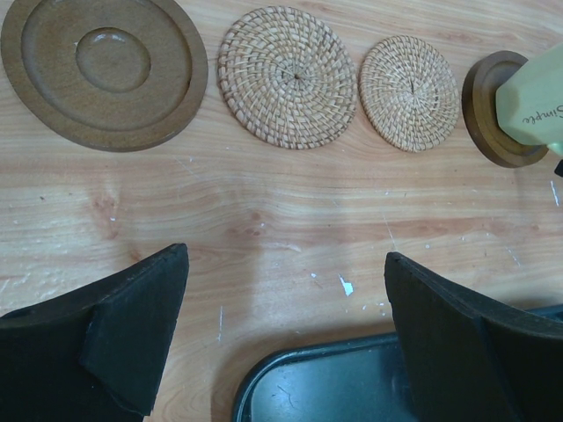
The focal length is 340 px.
If I'm looking through this camera, how far away is the point at (202, 370), in centimetres?
Answer:
21.1
Compare the depth of the point at (205, 17) and the point at (69, 335). Which is farther?
Answer:
point at (205, 17)
How far off is the point at (327, 381) from whoever took this picture, in centimetres?
Answer:
23.7
how far is the point at (202, 370) from the point at (205, 17) in real life
(in centimetres)
Answer:
23.3
Report the depth value at the point at (401, 360). (in centimetres)
Answer:
25.9
Need depth of the point at (354, 298) from the camera. (in centimetres)
Answer:
25.2
